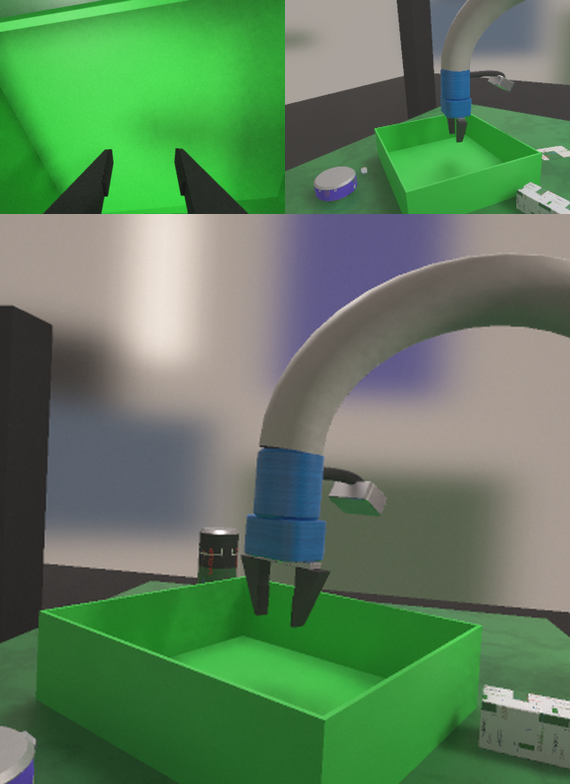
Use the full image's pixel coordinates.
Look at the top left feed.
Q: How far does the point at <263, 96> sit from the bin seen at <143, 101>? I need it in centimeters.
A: I get 11.7 cm.
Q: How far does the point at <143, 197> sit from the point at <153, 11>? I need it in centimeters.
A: I get 23.1 cm.
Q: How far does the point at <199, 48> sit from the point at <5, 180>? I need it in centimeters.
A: I get 20.9 cm.
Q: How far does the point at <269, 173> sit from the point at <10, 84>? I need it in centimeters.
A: I get 30.9 cm.
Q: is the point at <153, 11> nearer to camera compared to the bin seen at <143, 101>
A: Yes
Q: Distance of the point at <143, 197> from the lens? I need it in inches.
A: I'd estimate 10.9 in.
